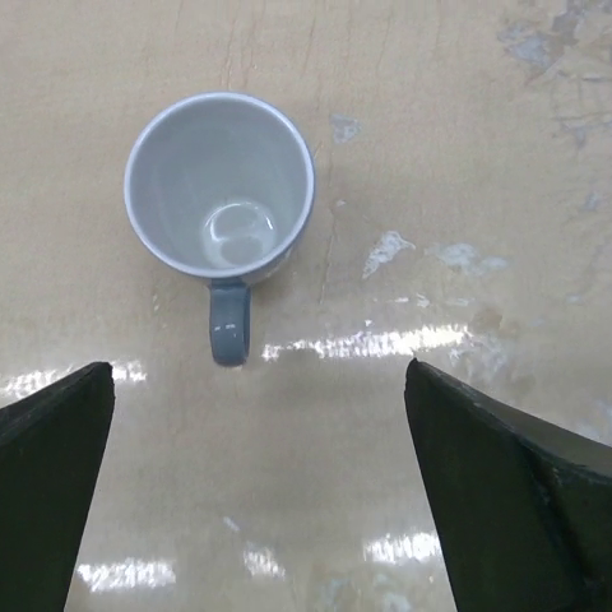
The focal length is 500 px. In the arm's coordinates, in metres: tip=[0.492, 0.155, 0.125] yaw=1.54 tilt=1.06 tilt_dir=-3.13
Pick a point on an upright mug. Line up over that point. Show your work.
Upright mug: pixel (219, 185)
Spot straight below the gripper: (275, 387)
Offset right in the picture ≈ -0.024 m
Offset up in the picture ≈ 0.092 m
Picture right, in the arm's axes = (cos(yaw), sin(yaw)) = (cos(1.54), sin(1.54)) = (0.031, 1.000)
Picture up, in the arm's axes = (-sin(yaw), cos(yaw)) = (-1.000, 0.031)
Move = offset right * picture right + offset up * picture up = -0.024 * (0.031, 1.000) + 0.092 * (-1.000, 0.031) = (-0.093, -0.021) m
Goal = tip + move = (0.492, 0.155) + (-0.093, -0.021) = (0.399, 0.134) m
Length of the move = sqrt((-0.093)^2 + (-0.021)^2) = 0.095 m
Lined up before moving (within 0.02 m)? 0.095 >= 0.02, so no
